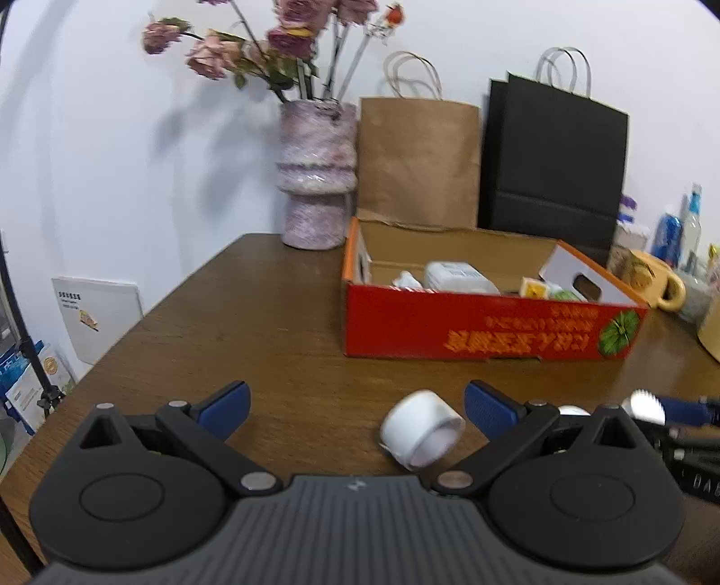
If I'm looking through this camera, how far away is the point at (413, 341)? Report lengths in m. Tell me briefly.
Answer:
I'd say 0.281 metres.
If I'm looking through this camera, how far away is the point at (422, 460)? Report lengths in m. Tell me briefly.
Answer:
I'd say 0.187 metres.
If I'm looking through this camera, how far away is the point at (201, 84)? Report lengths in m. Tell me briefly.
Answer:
I'd say 0.522 metres.
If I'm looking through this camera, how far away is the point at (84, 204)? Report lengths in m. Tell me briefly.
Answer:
I'd say 0.645 metres.
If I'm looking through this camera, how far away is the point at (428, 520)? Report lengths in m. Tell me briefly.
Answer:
I'd say 0.048 metres.
